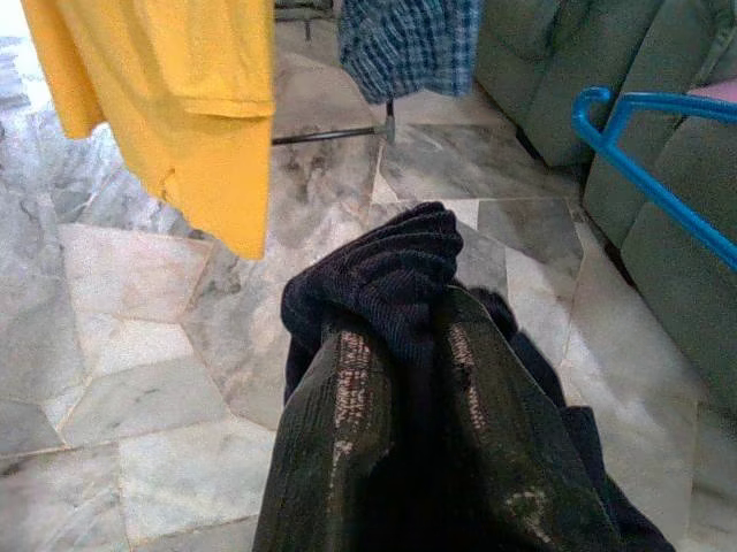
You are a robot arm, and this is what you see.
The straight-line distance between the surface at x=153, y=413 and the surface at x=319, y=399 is 791 mm.
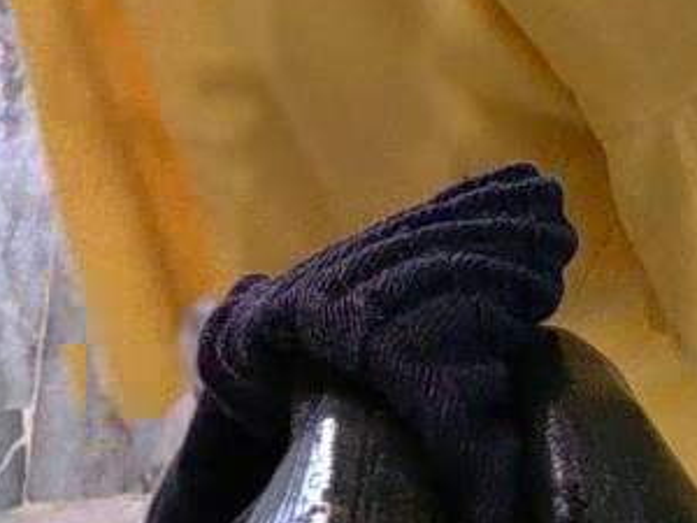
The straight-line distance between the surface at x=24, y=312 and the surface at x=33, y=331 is 24 mm.
